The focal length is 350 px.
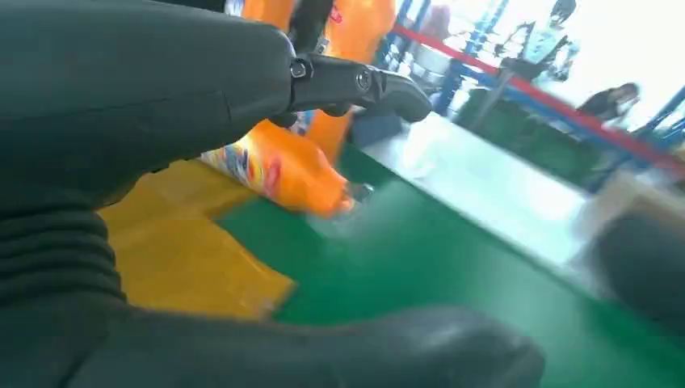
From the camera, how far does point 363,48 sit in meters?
0.41
